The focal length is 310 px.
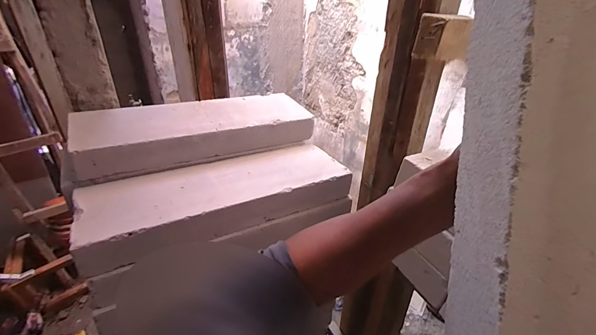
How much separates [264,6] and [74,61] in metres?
1.73

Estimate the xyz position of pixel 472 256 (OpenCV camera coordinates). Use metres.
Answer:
(0.145, 0.074, 0.256)

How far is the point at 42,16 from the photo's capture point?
2.246 ft

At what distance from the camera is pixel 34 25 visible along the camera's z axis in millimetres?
679

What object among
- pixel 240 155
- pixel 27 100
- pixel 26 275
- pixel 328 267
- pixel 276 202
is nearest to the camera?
pixel 328 267

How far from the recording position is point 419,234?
0.33m

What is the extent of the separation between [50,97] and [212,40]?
0.50 meters

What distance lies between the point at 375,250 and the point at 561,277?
6.25 inches

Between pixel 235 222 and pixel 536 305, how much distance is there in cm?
52.1

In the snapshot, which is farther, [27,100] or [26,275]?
[27,100]

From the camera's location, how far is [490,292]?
0.754 ft

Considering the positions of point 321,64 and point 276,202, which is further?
point 321,64

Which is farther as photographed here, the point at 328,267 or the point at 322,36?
the point at 322,36

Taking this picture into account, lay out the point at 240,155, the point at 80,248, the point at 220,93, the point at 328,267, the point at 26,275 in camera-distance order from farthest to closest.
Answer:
1. the point at 26,275
2. the point at 220,93
3. the point at 240,155
4. the point at 80,248
5. the point at 328,267

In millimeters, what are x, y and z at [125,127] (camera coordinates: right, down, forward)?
(-392, -91, 698)

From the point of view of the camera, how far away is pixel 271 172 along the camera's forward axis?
0.75 meters

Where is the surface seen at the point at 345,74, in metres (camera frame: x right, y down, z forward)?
(0.337, -0.664, 2.197)

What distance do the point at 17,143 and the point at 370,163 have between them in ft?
5.78

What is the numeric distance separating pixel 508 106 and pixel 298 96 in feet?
8.31

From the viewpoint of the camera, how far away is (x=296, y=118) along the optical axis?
85.1cm

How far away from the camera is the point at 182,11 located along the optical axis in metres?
1.00

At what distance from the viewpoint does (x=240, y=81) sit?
238.3cm

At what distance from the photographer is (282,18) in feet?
7.58
